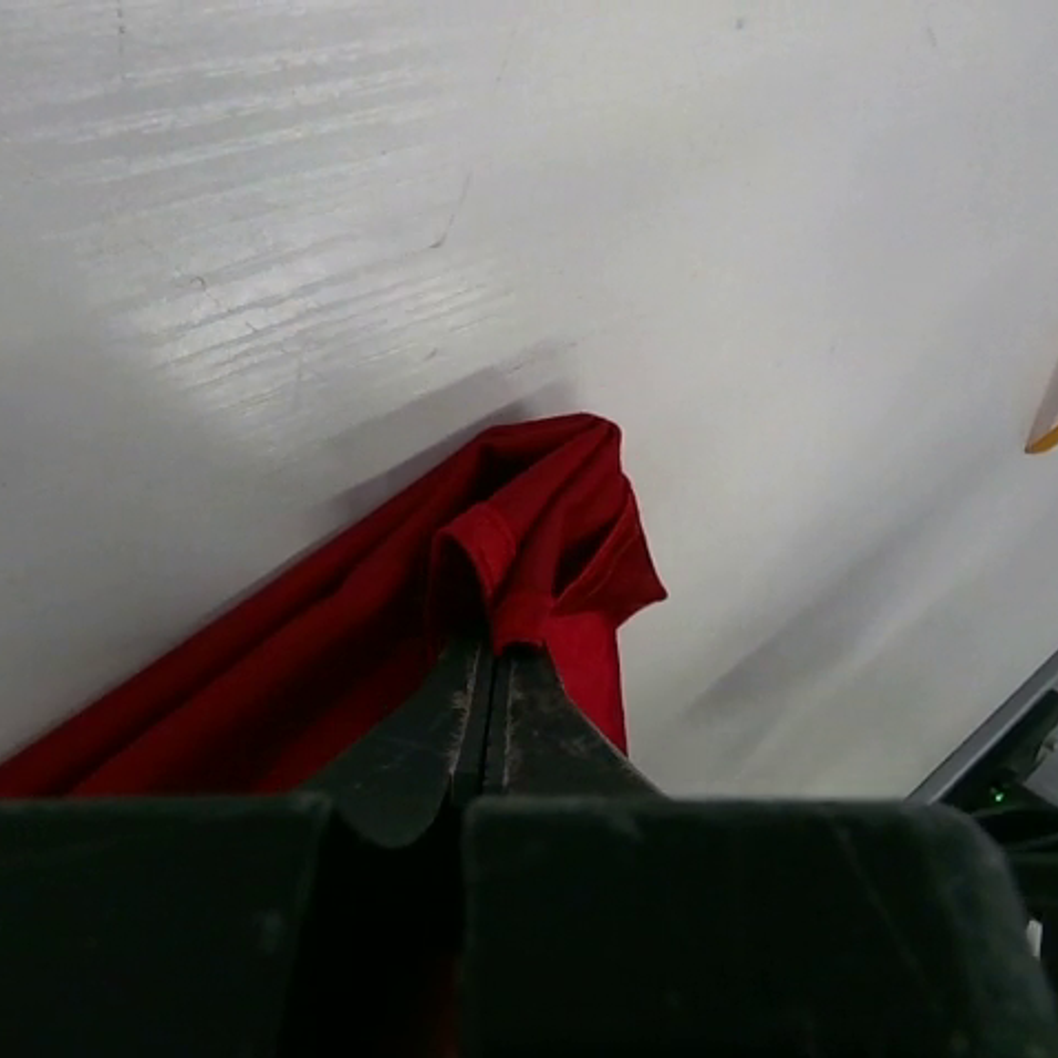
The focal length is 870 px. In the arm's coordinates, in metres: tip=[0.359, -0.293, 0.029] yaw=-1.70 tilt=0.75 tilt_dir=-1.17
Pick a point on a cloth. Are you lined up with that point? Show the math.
Cloth: at (516, 536)
Going straight down, the gripper lands at: (443, 592)
Error right in the image ≈ 0.002 m
Error up in the image ≈ 0.020 m
Image right, in the arm's axes = (cos(yaw), sin(yaw)) = (cos(-1.70), sin(-1.70)) = (-0.129, -0.992)
Image up, in the arm's axes = (-sin(yaw), cos(yaw)) = (0.992, -0.129)
Move = error right × image right + error up × image up = 0.002 × (-0.129, -0.992) + 0.020 × (0.992, -0.129) = (0.020, -0.005) m
Target = tip + move = (0.359, -0.293) + (0.020, -0.005) = (0.379, -0.298) m
Length of the move = √(0.020² + (-0.005)²) = 0.021 m
Lined up (within 0.02 m)? 0.021 ≥ 0.02, so no
